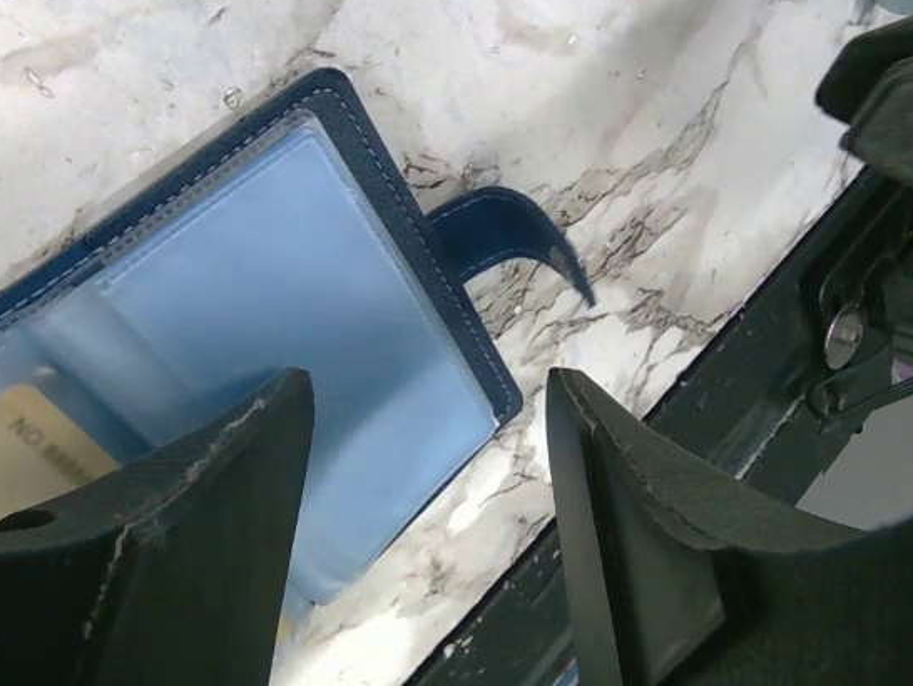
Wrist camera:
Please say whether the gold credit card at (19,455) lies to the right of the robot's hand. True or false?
false

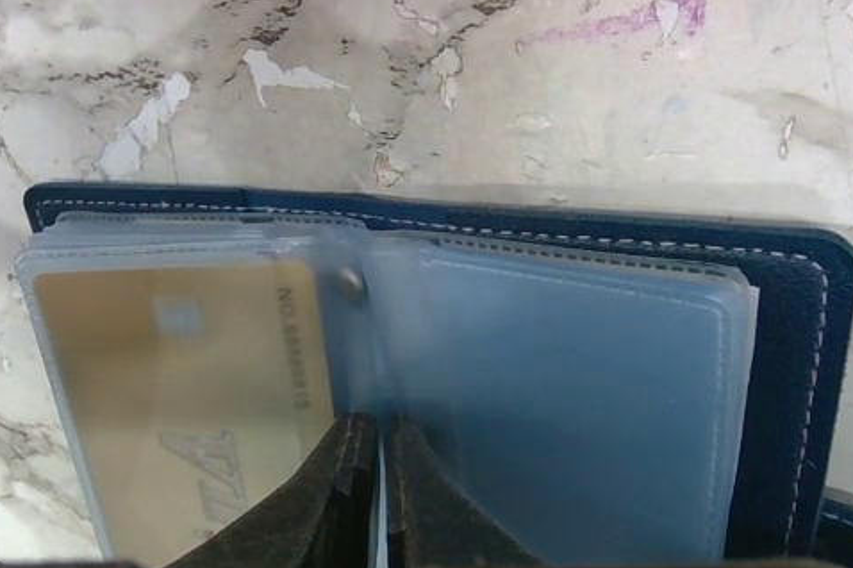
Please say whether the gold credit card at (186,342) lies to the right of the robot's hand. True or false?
false

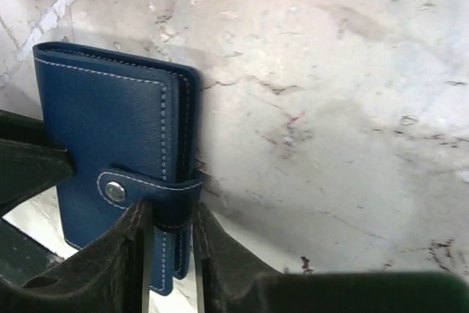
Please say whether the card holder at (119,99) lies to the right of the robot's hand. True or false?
false

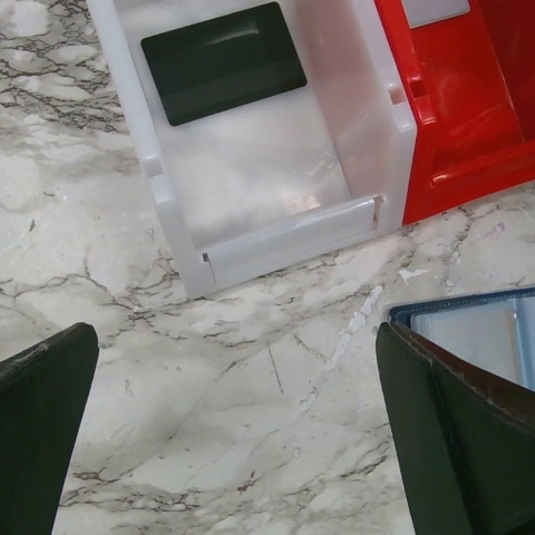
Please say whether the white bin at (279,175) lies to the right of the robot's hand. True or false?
true

